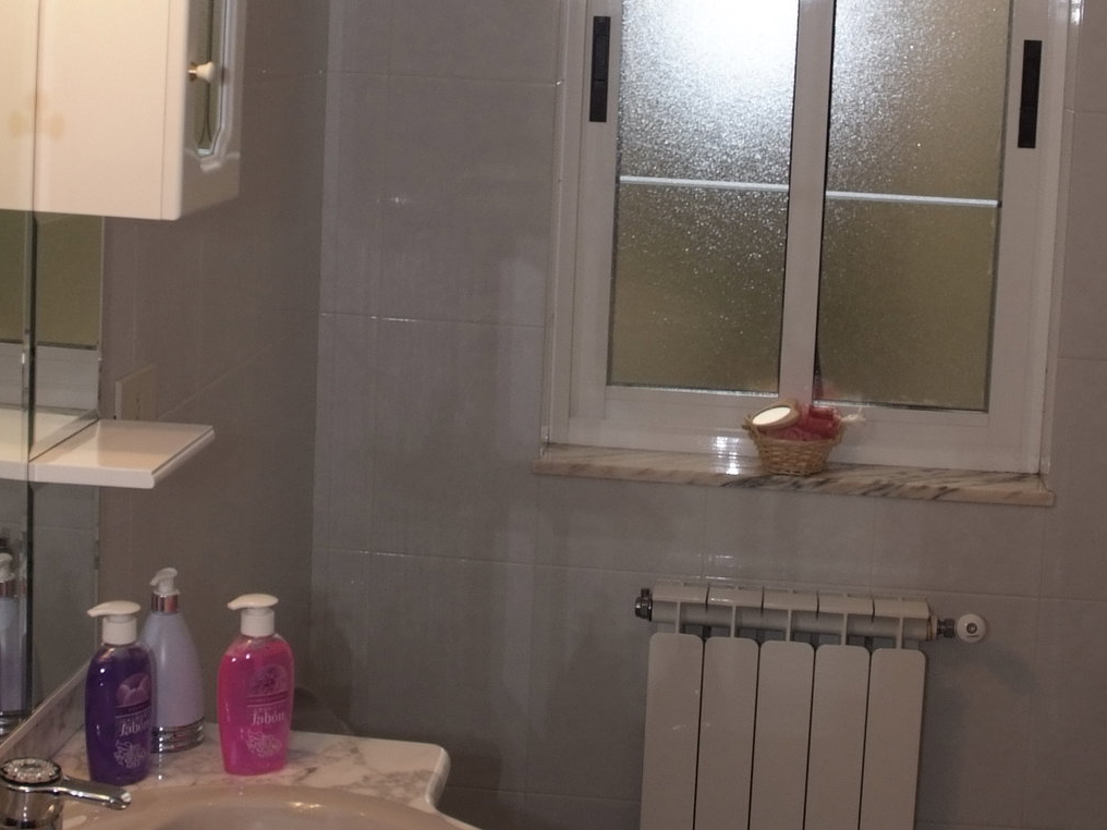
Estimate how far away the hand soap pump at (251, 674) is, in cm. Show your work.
Edges: (255, 593), (255, 775)
Physical size ~ 16.9 cm
Apparent size = 775 - 593 = 182 px
Focal length ~ 1950 px
Depth = focal length * physical size / apparent size = 1950 * 16.9 / 182 = 181.1 cm
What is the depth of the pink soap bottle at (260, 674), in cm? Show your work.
Edges: (255, 593), (255, 775)
Physical size ~ 16.9 cm
Apparent size = 775 - 593 = 182 px
Depth = focal length * physical size / apparent size = 1950 * 16.9 / 182 = 181.1 cm
